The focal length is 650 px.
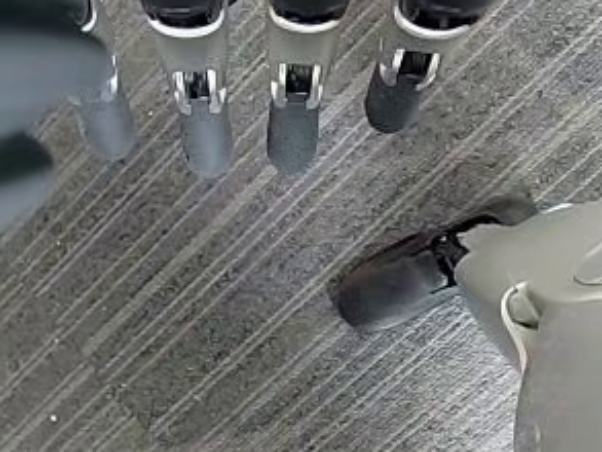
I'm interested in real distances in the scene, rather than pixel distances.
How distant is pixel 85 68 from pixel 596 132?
0.576 m

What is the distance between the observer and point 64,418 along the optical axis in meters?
0.645

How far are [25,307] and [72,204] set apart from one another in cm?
12.0

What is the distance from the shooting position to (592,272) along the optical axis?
0.306 m

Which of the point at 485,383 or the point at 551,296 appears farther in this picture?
the point at 485,383

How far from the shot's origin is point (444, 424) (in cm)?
60.1

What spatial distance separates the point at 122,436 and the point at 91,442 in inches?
1.38

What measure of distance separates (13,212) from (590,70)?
58.3cm

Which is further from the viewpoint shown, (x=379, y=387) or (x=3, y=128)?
(x=379, y=387)

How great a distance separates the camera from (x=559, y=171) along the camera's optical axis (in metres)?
0.576

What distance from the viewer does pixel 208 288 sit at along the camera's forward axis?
616 mm

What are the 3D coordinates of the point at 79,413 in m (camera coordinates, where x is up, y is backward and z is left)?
(-0.195, -0.642, 0.229)

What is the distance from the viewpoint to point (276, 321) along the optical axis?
61.2 cm

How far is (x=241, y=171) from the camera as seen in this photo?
1.985 ft

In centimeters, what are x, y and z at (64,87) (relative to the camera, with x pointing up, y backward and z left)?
(1.4, -6.2, 2.3)

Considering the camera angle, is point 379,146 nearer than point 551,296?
No

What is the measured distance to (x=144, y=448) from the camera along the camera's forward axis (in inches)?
25.07
